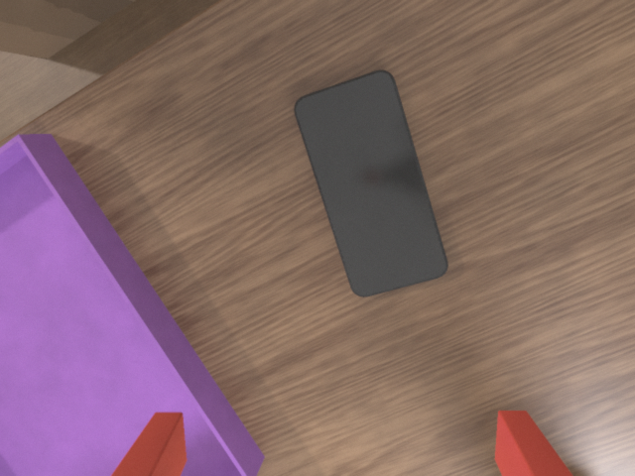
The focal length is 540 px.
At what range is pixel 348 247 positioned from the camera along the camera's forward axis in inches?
15.77

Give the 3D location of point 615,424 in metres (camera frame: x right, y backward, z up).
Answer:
(0.227, -0.402, -0.143)

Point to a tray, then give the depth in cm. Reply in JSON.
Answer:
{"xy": [49, 333], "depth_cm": 46.5}

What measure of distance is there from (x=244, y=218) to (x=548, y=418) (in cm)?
28.1

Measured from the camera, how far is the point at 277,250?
0.419 metres

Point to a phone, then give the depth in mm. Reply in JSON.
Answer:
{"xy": [371, 183], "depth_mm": 388}

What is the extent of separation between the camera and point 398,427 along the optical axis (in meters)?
0.433

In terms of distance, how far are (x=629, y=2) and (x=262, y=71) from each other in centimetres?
25.1

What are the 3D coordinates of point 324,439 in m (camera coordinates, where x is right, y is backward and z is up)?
(0.006, -0.446, -0.167)

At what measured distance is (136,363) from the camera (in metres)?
0.457

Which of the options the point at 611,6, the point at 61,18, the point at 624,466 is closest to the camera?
the point at 611,6

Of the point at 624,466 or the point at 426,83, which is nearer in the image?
the point at 426,83

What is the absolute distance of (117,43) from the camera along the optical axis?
1101mm

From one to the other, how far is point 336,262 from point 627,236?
20.9 cm

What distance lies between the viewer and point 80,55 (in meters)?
1.119

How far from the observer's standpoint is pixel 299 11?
381mm

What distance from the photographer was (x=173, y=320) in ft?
1.458

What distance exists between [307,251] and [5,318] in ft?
0.886
